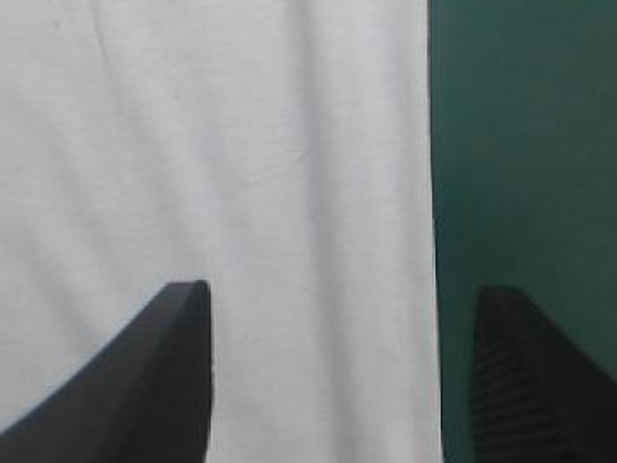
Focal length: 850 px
> What's the distance to the point at (x=566, y=199) from the camera position?
Approximately 31.1 cm
> depth of the point at (x=401, y=443)
Approximately 31.9 cm
> Depth to the point at (x=228, y=403), please.
Approximately 32.2 cm
> Is the point at (x=282, y=254) in excess of 15 cm from the lens? Reply YES or NO.
YES
> Could you check if the point at (x=90, y=391) is closer to the camera than 7 cm? Reply YES or NO.
NO
> From where this photo was taken, how far away is the point at (x=211, y=121)?
Approximately 32.2 cm
